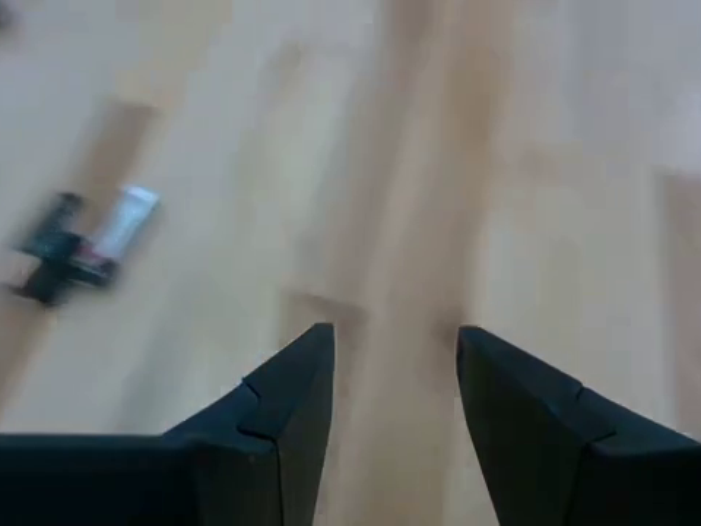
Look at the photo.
How much farther into the scene does the spot at (411, 139) lie than the spot at (437, 292)?
Answer: That's about 3.8cm.
distance camera the spot at (549, 142)
Answer: It's roughly 25.4cm from the lens.
how far past the spot at (305, 503) is the spot at (520, 63), depth-wise
Answer: Around 19.9cm, I think.
How far does the camera sit from the spot at (355, 165)?
Answer: Close to 24.0cm.
